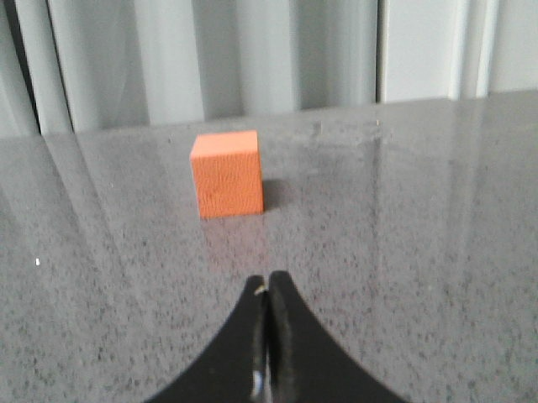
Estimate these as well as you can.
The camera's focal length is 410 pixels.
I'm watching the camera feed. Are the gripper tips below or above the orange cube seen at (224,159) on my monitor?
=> In the picture, the gripper tips are below the orange cube seen at (224,159).
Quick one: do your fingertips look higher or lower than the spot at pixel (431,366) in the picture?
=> In the picture, the fingertips appear higher than the spot at pixel (431,366).
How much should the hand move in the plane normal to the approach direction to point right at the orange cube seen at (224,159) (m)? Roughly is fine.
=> The gripper should go 0.04 m to the left and 0.03 m down.
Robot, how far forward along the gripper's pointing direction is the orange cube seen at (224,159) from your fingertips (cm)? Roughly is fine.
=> It's 24 cm.
